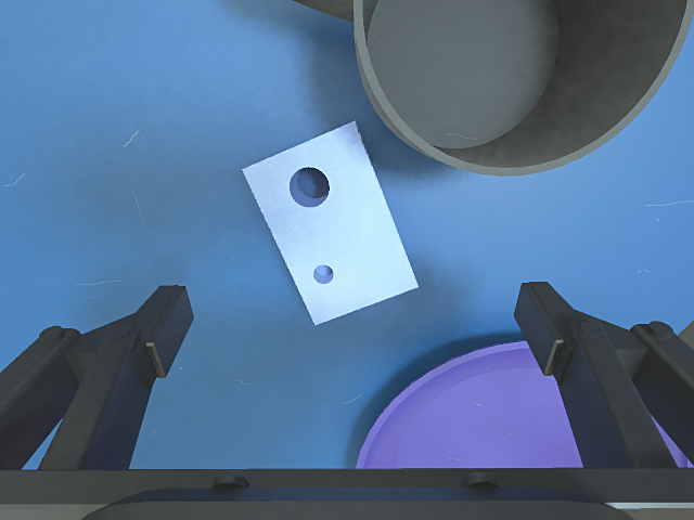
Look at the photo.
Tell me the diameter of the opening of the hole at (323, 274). Roughly 0.8 centimeters
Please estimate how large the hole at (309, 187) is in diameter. Roughly 1.5 centimeters
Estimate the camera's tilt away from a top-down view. Roughly 17°
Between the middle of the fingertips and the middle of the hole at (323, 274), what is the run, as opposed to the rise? Roughly 1.6 centimeters
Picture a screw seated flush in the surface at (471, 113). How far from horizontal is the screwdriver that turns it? Roughly 90°
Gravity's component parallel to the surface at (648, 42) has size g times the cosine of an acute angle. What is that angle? Roughly 1°
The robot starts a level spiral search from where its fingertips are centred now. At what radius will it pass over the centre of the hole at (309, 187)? Roughly 2.9 centimeters
